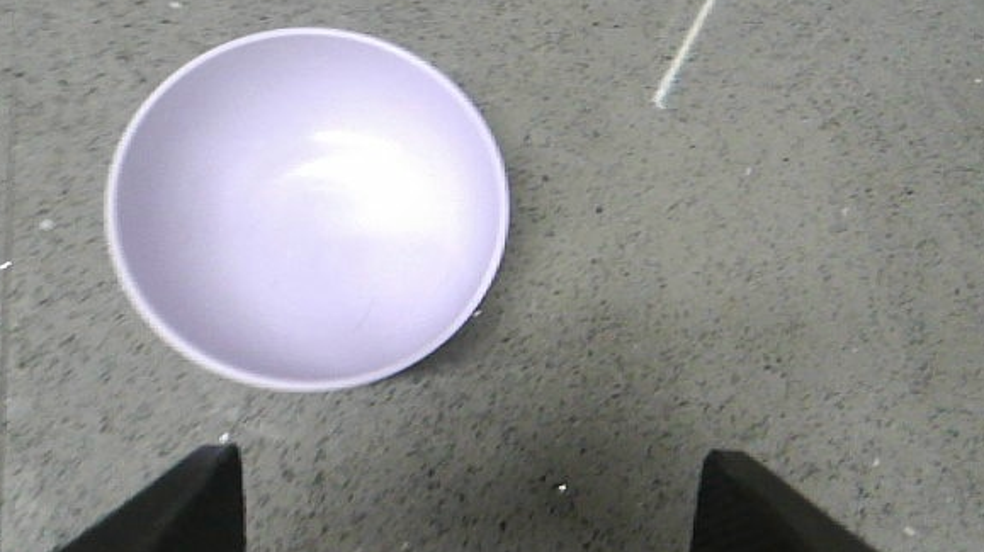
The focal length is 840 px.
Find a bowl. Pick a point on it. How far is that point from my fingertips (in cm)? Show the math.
Where the fingertips would meet: at (477, 510), depth ≈ 12.0 cm
Bowl: at (310, 182), depth ≈ 33.5 cm
Ahead = object depth - fingertip depth = 33.5 - 12.0 = 21.5 cm
Right of the fingertips ≈ -6.6 cm
Down from the fingertips ≈ -7.7 cm
Distance = sqrt(ahead^2 + right^2 + down^2) = sqrt(21.5^2 + (-6.6)^2 + (-7.7)^2) = 23.8 cm
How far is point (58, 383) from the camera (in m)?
0.312
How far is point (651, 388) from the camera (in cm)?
34.2
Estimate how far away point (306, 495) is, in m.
0.310
